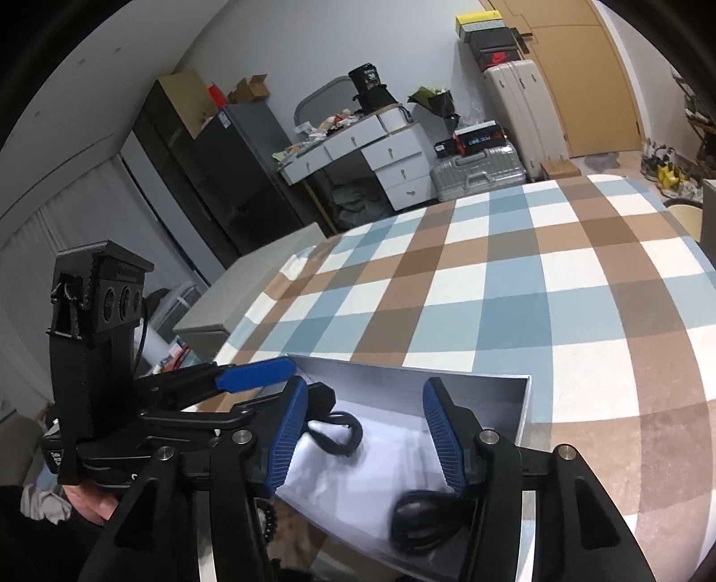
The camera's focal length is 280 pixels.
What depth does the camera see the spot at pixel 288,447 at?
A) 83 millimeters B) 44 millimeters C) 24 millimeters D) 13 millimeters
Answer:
A
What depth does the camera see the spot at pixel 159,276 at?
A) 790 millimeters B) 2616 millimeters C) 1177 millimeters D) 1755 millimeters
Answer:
B
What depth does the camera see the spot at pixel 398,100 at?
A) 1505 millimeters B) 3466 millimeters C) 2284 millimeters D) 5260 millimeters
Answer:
A
